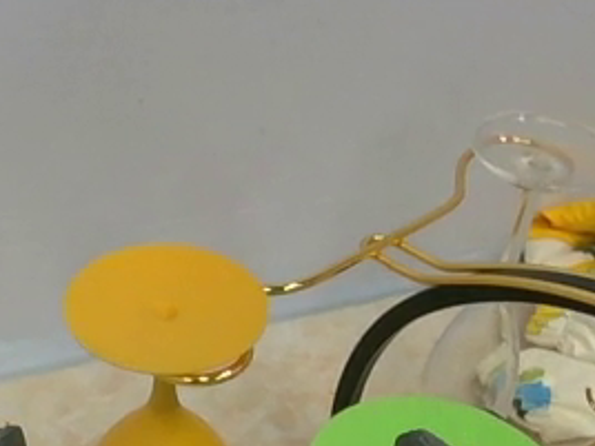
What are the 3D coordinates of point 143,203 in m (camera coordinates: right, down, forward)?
(-0.109, -0.014, 0.611)

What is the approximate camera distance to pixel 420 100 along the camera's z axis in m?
0.671

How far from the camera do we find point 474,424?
0.853ft

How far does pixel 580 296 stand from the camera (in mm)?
303

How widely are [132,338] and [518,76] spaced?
0.486m

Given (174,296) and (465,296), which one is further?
(465,296)

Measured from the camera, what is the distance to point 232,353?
0.296m

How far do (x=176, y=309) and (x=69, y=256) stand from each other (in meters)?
0.318

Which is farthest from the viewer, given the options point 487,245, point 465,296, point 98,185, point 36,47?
point 487,245

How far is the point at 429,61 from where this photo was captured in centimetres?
65.3

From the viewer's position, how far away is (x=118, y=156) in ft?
1.906

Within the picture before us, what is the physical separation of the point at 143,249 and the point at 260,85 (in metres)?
0.283

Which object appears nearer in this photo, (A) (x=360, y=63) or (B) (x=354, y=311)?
(A) (x=360, y=63)

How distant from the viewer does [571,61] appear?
28.16 inches

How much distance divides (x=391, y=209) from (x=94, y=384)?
0.279 metres

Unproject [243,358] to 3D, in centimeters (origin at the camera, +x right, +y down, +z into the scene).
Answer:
(-1.9, 4.7, 29.9)

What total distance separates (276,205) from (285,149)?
48 millimetres

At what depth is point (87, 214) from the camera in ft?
1.952

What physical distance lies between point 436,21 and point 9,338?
14.93 inches

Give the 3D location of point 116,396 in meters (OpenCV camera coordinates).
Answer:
(-0.129, 0.123, 0.601)

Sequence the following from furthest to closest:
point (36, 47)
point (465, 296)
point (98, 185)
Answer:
point (98, 185) → point (36, 47) → point (465, 296)

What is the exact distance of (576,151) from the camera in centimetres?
77.8

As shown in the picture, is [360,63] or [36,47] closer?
[36,47]
